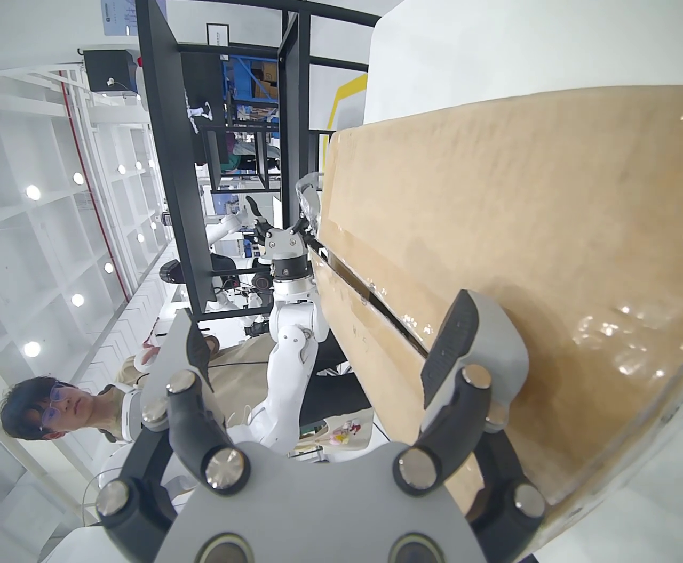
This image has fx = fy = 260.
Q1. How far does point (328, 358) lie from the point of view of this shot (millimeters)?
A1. 841mm

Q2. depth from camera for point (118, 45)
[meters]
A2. 2.569m

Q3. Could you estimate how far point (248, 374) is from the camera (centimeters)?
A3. 80.5cm

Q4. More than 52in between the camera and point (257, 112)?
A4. yes

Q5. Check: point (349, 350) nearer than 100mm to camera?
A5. no

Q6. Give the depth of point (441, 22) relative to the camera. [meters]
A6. 0.308m

